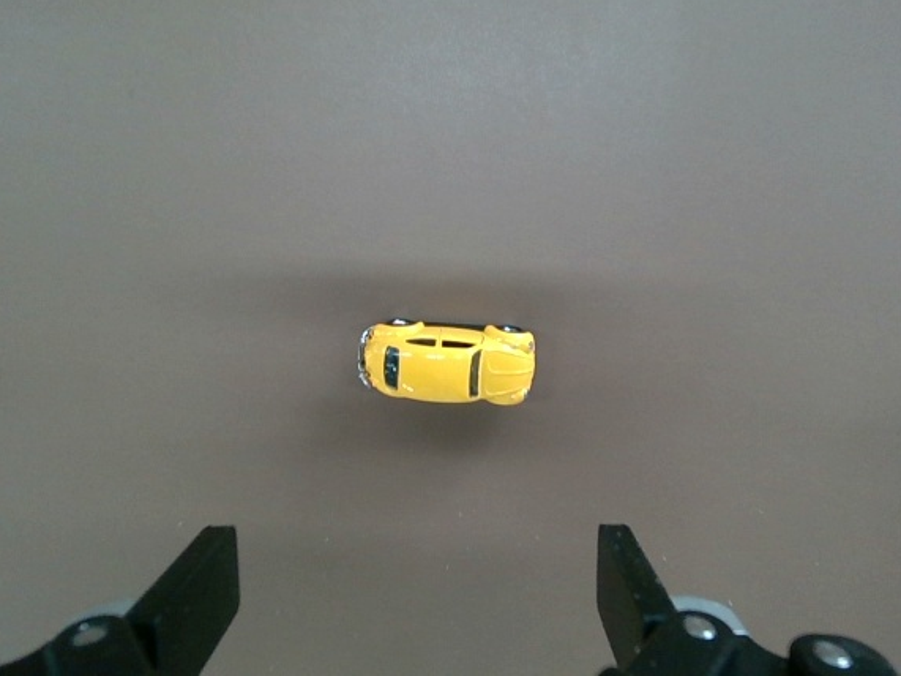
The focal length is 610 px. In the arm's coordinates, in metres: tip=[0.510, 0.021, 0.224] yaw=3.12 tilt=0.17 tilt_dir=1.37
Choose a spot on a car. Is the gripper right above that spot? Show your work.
Car: pixel (448, 364)
Spot straight below the gripper: (451, 308)
Offset right in the image ≈ -0.001 m
Offset up in the image ≈ -0.024 m
Image right, in the arm's axes = (cos(yaw), sin(yaw)) = (cos(3.12), sin(3.12)) = (-1.000, 0.022)
Image up, in the arm's axes = (-sin(yaw), cos(yaw)) = (-0.022, -1.000)
Move = offset right · image right + offset up · image up = -0.001 · (-1.000, 0.022) + (-0.024) · (-0.022, -1.000) = (0.002, 0.024) m
Target = tip + move = (0.510, 0.021) + (0.002, 0.024) = (0.512, 0.045) m
Length of the move = √(0.002² + 0.024²) = 0.024 m
Lined up (within 0.02 m)? 0.024 ≥ 0.02, so no
